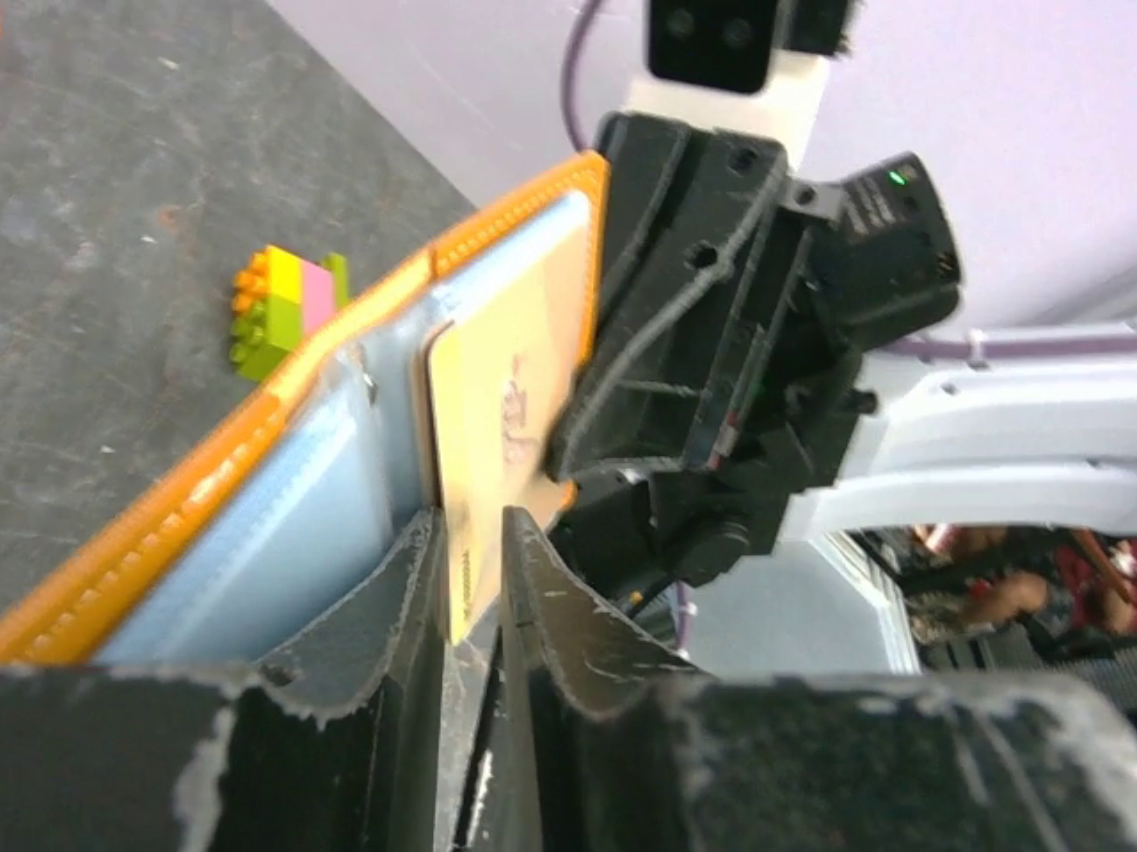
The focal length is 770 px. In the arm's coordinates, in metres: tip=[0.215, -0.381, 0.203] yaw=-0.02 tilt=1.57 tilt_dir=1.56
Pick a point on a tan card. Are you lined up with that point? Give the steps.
Tan card: at (505, 355)
Where the gripper would land if it went straight down: (110, 756)
Gap right in the image ≈ -0.011 m, ignoring height (the point only appears right of the landing spot because of the viewpoint)
Gap up in the image ≈ 0.021 m
Image right, in the arm's axes = (cos(yaw), sin(yaw)) = (cos(-0.02), sin(-0.02)) = (1.000, -0.020)
Image up, in the arm's axes = (-sin(yaw), cos(yaw)) = (0.020, 1.000)
Move = gap right × image right + gap up × image up = -0.011 × (1.000, -0.020) + 0.021 × (0.020, 1.000) = (-0.011, 0.021) m
New position = tip + move = (0.215, -0.381) + (-0.011, 0.021) = (0.204, -0.360) m
Distance to move = √((-0.011)² + 0.021²) = 0.024 m
Lined up (within 0.02 m)? 0.024 ≥ 0.02, so no
